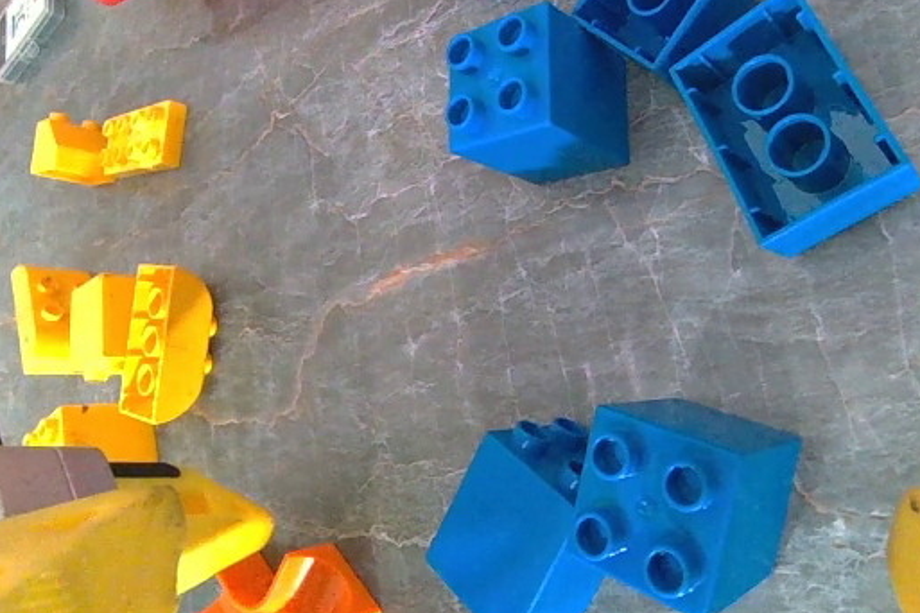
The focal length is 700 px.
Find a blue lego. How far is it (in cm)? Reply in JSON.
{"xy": [813, 164], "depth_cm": 14.7}
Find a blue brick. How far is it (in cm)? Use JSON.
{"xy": [499, 554], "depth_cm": 16.1}
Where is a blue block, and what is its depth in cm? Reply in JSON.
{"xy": [685, 483], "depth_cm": 13.0}
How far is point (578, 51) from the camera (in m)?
0.17
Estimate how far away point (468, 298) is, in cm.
21.9
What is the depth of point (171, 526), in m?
0.09
